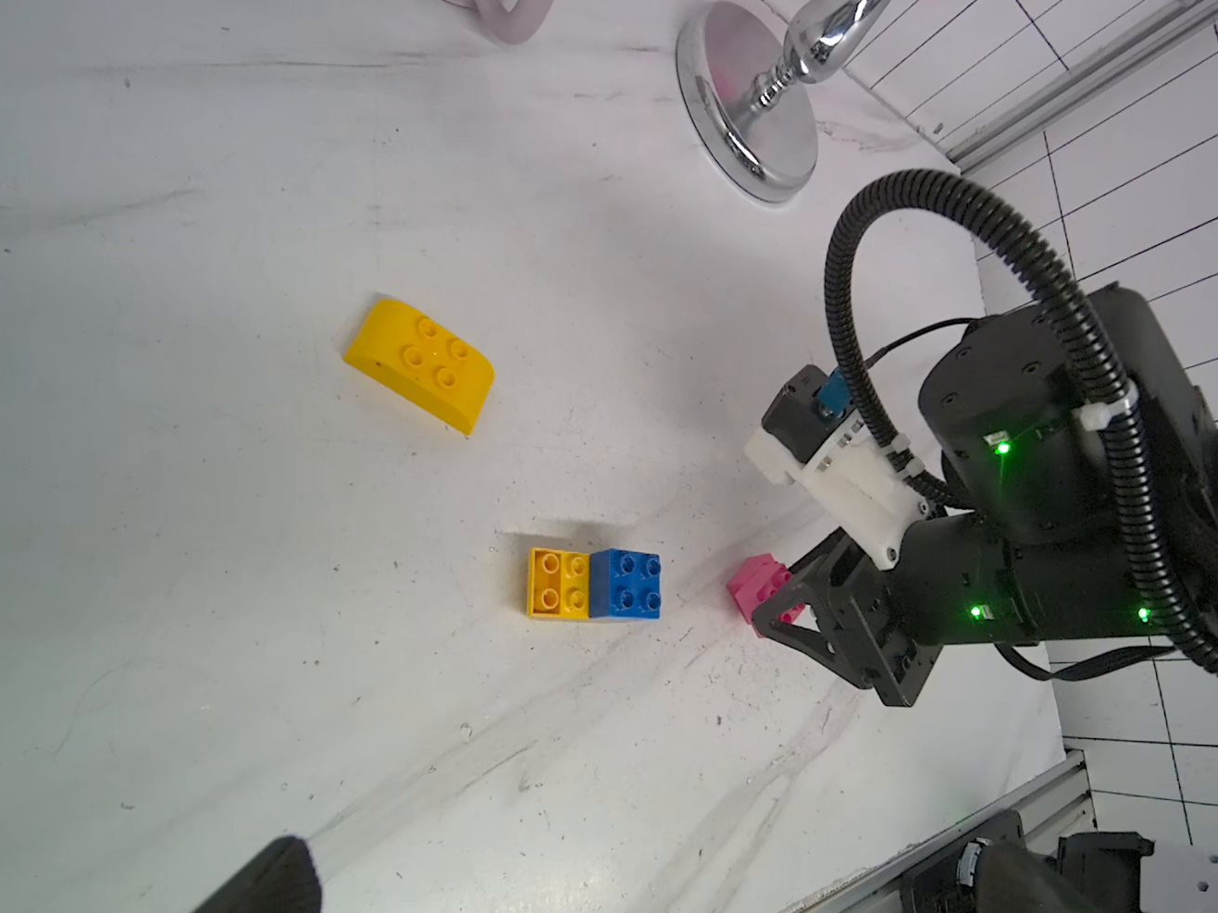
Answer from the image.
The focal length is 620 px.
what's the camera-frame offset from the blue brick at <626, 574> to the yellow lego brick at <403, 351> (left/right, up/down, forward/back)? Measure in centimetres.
9.8 left, then 9.7 up, then 3.4 back
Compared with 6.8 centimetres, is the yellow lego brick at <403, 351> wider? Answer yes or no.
No
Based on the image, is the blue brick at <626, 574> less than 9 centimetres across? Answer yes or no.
Yes
